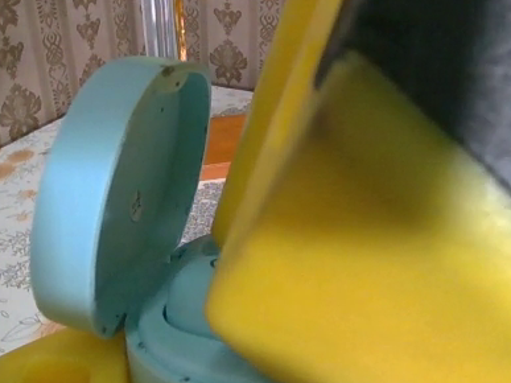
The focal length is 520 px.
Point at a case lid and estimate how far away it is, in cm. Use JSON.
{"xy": [103, 153], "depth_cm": 5.7}
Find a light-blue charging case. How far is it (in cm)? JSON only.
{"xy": [110, 272], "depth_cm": 7.0}
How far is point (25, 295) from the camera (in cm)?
38.0
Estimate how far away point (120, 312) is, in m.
0.07
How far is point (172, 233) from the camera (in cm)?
9.6
